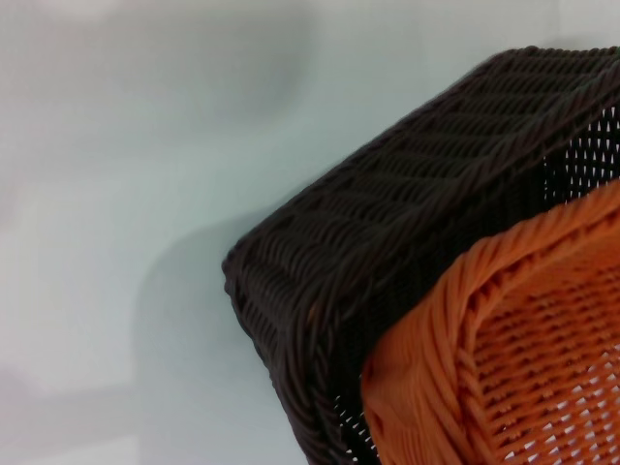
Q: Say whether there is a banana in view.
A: No, there is no banana in view.
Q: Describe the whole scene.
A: Two woven baskets, one dark brown or black and one orange, sit together toward the right, with the orange one resting inside the dark one. Around them is a plain, pale surface with soft shadows.
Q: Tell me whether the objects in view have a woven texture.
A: Yes, they're woven.
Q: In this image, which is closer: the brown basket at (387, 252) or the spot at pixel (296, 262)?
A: The brown basket at (387, 252).
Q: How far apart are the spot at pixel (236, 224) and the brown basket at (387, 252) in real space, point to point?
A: About 9.9 centimeters.
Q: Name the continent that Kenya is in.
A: Kenya is in Africa.
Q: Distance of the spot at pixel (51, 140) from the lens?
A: About 21.8 centimeters.
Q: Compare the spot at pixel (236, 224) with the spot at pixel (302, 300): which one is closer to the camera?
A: The spot at pixel (302, 300).
